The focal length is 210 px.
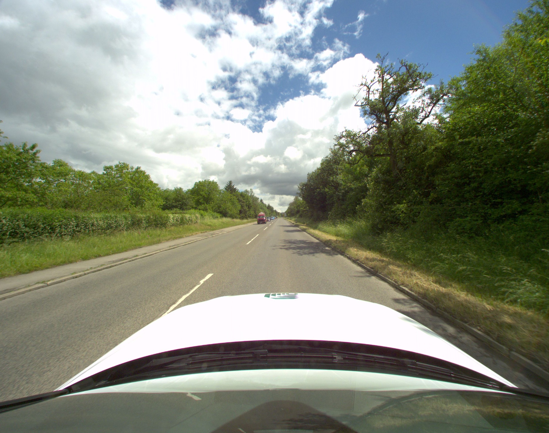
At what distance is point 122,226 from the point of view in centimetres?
1547

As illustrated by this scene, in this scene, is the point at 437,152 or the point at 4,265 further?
the point at 437,152

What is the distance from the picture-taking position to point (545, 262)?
3783 millimetres

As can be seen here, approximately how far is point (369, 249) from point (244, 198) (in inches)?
2478

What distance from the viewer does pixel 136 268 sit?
22.7 feet

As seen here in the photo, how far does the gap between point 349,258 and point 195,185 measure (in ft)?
227

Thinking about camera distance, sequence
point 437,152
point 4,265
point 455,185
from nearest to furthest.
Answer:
point 4,265, point 455,185, point 437,152

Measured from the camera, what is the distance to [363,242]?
9.50m

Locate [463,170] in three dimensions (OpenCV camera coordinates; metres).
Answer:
(6.69, -1.59, 7.41)

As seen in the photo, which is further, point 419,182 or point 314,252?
point 419,182

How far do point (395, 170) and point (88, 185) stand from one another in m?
21.3

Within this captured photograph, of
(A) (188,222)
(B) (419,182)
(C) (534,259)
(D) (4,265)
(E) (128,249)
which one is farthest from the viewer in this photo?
(A) (188,222)

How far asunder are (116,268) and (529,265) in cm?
1084

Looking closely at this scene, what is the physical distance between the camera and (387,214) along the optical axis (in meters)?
11.3

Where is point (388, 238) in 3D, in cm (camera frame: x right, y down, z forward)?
(455, 95, 852)

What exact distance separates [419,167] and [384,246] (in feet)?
14.6

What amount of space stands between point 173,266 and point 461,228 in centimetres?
992

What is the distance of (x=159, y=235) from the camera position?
711 inches

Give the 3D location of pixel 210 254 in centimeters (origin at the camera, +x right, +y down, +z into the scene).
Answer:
(-288, 163, 872)

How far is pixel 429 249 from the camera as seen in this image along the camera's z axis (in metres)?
6.32

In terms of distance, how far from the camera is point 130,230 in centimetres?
1575

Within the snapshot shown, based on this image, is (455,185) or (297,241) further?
(297,241)

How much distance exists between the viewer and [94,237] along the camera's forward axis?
12.9 metres
